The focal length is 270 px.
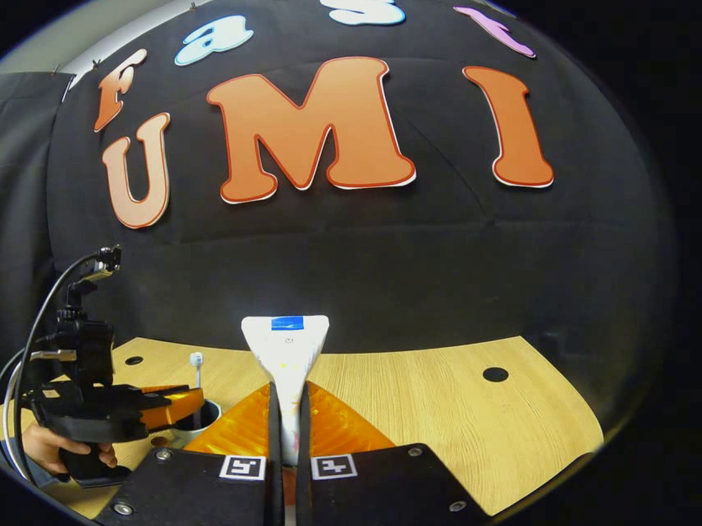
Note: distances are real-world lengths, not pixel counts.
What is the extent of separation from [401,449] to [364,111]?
18.56 inches

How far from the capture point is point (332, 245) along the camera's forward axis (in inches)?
18.30

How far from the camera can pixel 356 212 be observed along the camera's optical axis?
1.444ft

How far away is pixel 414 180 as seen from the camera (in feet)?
1.342

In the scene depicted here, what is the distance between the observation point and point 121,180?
458mm

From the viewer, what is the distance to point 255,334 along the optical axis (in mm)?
140

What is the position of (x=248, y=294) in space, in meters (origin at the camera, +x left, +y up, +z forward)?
(0.213, -0.075, 0.518)

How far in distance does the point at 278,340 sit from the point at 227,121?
485 mm

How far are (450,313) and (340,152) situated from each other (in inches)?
15.24

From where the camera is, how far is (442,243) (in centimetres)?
44.1

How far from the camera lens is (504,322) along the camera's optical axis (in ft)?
1.569

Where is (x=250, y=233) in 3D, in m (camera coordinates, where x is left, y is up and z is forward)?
(0.188, 0.066, 0.473)

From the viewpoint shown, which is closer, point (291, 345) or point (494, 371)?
point (291, 345)

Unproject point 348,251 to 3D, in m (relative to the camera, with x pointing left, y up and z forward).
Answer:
(0.004, 0.023, 0.466)

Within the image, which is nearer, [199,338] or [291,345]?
[291,345]

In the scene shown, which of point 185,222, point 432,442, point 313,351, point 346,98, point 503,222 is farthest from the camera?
point 185,222

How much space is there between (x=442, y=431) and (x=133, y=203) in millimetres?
828

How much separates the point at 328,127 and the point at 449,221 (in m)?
0.267

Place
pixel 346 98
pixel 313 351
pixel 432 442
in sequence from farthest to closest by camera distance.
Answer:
pixel 346 98, pixel 432 442, pixel 313 351

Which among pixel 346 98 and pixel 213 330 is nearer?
pixel 346 98

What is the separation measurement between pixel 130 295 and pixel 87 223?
1.026 feet

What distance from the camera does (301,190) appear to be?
1.431ft

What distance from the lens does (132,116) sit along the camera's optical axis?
1.319ft
